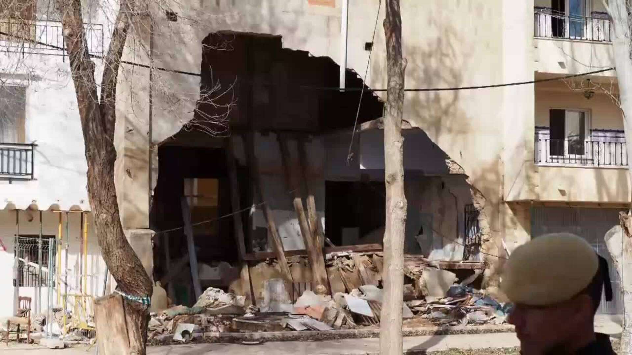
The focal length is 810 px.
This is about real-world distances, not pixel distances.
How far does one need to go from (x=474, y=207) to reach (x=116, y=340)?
13.6 metres

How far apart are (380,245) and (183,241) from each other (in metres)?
5.45

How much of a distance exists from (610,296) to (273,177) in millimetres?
20044

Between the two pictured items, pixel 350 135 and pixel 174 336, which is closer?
pixel 174 336

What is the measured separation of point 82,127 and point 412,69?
11795mm

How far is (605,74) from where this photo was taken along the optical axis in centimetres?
2064

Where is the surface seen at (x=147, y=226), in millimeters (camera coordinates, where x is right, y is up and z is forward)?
(-3522, -1031, 16938)

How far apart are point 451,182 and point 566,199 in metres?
3.63

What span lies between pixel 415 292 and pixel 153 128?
8.12 meters

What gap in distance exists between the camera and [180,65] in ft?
57.2

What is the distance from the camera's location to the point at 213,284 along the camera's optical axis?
2145cm

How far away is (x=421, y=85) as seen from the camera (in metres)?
20.0

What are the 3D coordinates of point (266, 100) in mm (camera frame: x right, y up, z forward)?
(-1415, 2219, 23234)

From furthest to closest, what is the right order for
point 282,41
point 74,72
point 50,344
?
point 282,41
point 50,344
point 74,72

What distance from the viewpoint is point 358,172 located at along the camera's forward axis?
24.4 metres

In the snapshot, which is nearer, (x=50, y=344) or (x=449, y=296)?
(x=50, y=344)

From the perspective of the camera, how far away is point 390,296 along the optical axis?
11.6 metres

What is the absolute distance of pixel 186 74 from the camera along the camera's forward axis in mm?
17391

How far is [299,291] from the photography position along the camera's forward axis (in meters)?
20.8

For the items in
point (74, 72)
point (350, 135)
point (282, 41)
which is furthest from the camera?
point (350, 135)

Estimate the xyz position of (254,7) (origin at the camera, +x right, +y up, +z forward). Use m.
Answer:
(-1.38, 3.84, 18.20)

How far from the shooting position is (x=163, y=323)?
52.5 feet

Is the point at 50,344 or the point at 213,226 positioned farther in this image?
the point at 213,226
